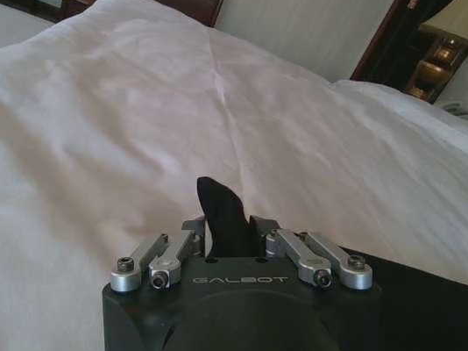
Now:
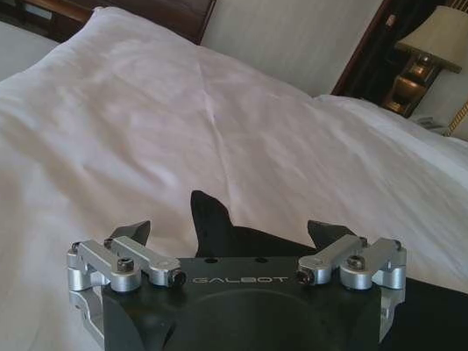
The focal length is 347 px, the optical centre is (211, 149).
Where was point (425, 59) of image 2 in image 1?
[451, 41]
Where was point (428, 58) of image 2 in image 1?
[454, 40]
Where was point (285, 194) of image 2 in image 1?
[307, 182]
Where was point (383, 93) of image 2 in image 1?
[404, 79]
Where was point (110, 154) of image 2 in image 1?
[99, 134]
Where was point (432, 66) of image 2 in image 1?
[459, 49]
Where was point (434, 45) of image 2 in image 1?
[462, 26]
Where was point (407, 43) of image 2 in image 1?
[432, 24]
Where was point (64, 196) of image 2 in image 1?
[31, 184]
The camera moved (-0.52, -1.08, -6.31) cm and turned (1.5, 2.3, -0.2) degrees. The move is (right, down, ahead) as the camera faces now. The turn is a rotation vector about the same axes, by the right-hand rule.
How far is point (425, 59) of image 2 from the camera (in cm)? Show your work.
Match in image 1: (451, 41)
Lens distortion: small
Corrected for the turn = (451, 41) rotated by (-1.5, -2.3, 0.2) degrees = (430, 54)
Disparity in x = 430 - 425 = 5 px, too small to triangulate
Depth by eye ~ 227.5 cm
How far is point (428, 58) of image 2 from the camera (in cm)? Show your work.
Match in image 1: (454, 40)
Lens distortion: small
Corrected for the turn = (454, 40) rotated by (-1.5, -2.3, 0.2) degrees = (432, 53)
Disparity in y = 53 - 58 = -5 px, too small to triangulate
Depth by eye ~ 224.5 cm
